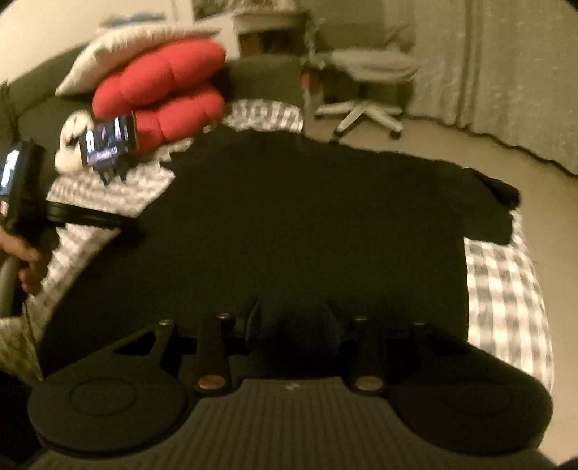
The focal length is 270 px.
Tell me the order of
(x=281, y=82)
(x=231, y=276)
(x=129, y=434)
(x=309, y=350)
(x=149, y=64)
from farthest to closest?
1. (x=281, y=82)
2. (x=149, y=64)
3. (x=231, y=276)
4. (x=309, y=350)
5. (x=129, y=434)

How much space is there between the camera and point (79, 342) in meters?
0.210

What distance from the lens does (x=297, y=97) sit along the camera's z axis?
741 mm

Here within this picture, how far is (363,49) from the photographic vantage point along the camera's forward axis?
4.061ft

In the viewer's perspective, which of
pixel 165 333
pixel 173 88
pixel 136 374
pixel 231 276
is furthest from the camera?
pixel 173 88

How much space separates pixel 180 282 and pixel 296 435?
0.251m

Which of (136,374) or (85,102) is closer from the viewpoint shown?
(136,374)

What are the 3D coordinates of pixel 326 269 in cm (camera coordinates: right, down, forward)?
(3.5, 2.8, 26.1)

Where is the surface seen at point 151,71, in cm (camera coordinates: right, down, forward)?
(-29.8, -36.2, 43.5)

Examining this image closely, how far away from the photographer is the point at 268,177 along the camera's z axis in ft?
1.258

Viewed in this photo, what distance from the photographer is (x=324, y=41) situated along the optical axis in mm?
1223

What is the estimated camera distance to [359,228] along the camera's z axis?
11.67 inches

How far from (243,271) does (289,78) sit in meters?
0.638

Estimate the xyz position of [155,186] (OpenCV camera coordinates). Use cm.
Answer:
(-22.8, -9.3, 41.0)

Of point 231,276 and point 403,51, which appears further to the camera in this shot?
point 403,51

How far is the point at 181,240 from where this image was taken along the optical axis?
0.309 metres

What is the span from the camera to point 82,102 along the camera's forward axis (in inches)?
22.16

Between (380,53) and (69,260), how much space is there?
1514 millimetres

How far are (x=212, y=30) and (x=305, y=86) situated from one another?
1247 millimetres

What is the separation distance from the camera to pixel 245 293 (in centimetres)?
25.2

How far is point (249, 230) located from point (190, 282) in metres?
0.091

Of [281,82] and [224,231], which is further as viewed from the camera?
[281,82]

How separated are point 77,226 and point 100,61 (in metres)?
0.370
